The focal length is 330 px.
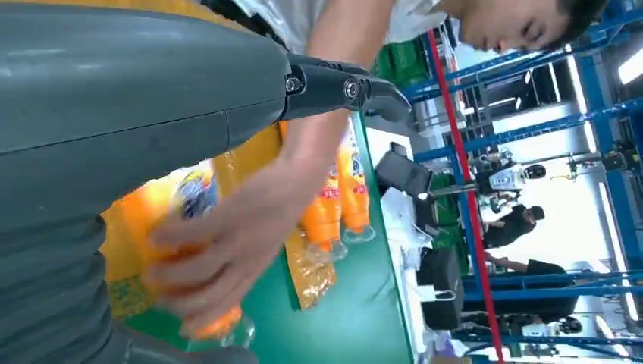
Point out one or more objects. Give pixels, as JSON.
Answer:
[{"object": "bottle", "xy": [152, 219]}]

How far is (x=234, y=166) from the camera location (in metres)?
0.403

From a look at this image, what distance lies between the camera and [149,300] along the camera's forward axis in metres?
0.280
